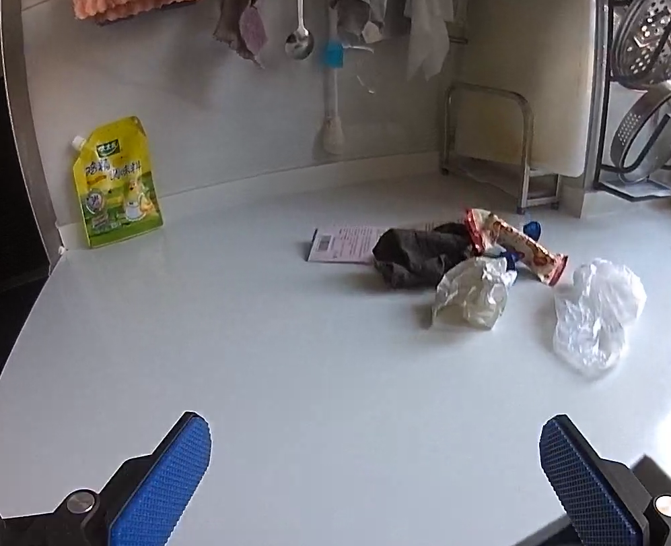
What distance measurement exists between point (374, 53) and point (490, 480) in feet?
2.02

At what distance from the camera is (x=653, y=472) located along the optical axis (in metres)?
0.18

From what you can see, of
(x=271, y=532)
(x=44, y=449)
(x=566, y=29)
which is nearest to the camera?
(x=271, y=532)

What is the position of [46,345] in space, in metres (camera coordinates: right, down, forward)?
(-0.307, 0.069, 0.352)

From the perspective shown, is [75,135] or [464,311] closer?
[464,311]

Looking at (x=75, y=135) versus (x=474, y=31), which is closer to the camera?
(x=75, y=135)

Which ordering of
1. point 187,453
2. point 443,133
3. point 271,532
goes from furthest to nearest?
1. point 443,133
2. point 271,532
3. point 187,453

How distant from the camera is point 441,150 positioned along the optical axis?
2.322ft

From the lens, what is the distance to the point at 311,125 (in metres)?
0.63

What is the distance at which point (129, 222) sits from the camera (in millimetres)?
566

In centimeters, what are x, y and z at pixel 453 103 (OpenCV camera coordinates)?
(19.6, -29.3, 64.5)

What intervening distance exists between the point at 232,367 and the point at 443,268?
0.21 metres

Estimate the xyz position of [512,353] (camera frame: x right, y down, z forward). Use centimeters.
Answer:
(13.8, 6.2, 29.7)

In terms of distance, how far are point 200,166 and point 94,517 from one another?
606 millimetres

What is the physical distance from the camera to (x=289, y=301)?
38.7 centimetres

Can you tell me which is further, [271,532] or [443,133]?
[443,133]

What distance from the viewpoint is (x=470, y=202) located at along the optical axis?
1.927 feet

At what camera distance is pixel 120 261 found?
0.50 metres

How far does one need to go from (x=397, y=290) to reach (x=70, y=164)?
0.53 meters

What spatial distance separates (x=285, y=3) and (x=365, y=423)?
0.58 metres

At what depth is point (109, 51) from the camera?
1.572 feet

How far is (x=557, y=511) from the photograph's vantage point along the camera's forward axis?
0.18 metres

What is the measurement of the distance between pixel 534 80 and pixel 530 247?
0.26 metres
